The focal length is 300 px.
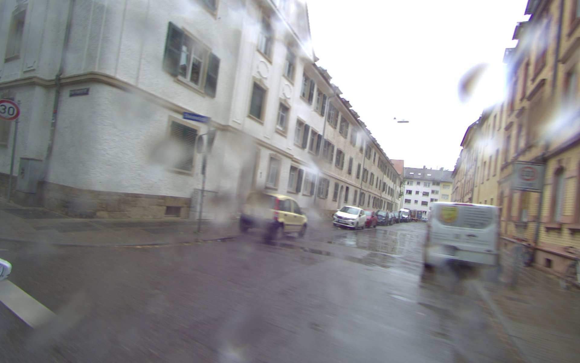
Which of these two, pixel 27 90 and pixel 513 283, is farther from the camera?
pixel 27 90

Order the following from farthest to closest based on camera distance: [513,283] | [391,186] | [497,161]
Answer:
[391,186] > [497,161] > [513,283]

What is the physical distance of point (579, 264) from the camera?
756cm

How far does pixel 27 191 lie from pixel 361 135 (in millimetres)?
30778

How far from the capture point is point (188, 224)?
9654 millimetres

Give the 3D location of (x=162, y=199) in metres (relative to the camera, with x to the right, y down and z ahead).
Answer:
(-4.36, 0.33, 10.09)

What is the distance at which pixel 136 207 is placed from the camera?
9.25 metres

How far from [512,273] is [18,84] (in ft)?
56.1

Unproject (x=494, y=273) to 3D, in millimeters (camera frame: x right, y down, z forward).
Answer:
(5546, 2198, 8122)

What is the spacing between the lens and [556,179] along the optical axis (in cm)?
1068

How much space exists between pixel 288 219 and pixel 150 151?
5.09m

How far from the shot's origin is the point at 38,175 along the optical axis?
29.2 ft

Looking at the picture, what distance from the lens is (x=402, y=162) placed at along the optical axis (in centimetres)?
7116

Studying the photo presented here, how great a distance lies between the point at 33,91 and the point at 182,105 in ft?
14.5

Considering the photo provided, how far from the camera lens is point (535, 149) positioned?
13.0m

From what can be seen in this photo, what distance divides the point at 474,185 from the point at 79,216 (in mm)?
33410

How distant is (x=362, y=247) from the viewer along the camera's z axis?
10.6 metres

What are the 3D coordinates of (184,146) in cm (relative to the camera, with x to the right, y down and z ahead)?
(-388, -150, 1080)

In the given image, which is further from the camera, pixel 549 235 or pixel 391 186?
pixel 391 186

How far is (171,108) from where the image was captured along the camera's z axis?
10077mm

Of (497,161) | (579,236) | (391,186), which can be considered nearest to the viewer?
(579,236)

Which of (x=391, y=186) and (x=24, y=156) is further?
(x=391, y=186)

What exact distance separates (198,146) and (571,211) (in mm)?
11775
